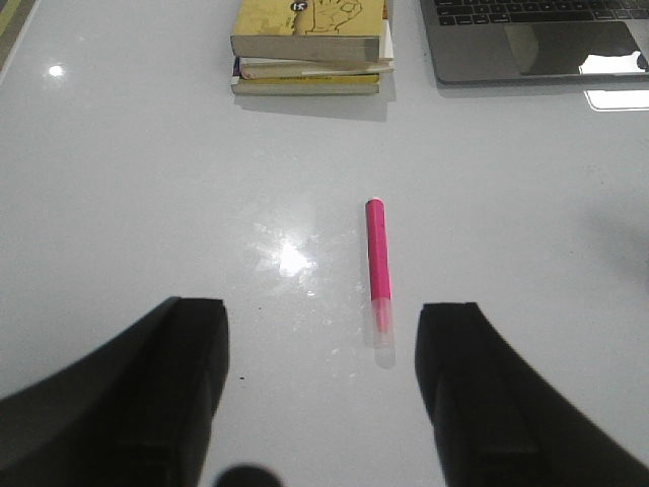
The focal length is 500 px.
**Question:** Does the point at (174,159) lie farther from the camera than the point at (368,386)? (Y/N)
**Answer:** Y.

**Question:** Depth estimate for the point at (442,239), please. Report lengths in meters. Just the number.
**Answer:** 0.422

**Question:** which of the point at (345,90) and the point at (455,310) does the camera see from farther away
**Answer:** point at (345,90)

